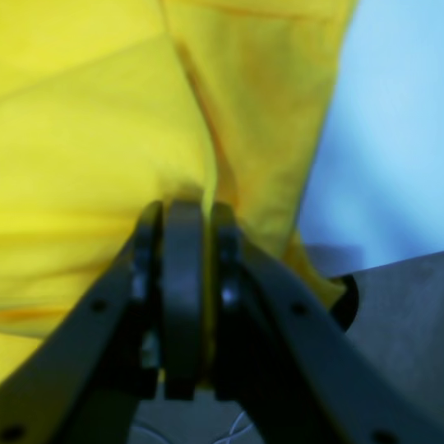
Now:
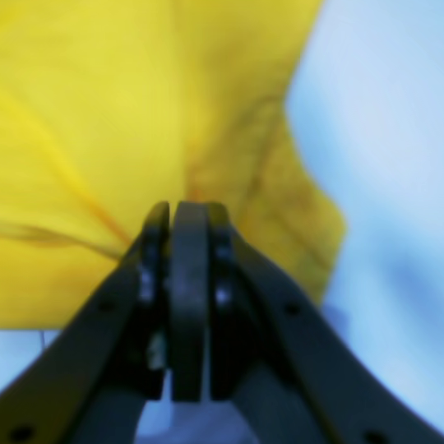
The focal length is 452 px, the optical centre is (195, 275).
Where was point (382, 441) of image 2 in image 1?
on the gripper
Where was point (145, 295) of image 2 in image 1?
on the gripper
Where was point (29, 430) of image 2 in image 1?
on the gripper
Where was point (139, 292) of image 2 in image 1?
on the gripper
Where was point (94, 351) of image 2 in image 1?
on the gripper
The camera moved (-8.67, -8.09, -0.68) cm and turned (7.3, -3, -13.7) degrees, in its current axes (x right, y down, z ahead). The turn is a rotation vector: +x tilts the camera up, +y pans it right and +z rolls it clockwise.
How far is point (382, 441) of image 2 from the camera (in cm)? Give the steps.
Same point in image 1: it moves with the camera, so can't triangulate
Estimated depth ≈ 5.8 cm
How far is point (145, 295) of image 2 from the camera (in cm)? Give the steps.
Same point in image 1: it moves with the camera, so can't triangulate
Estimated depth ≈ 9.2 cm
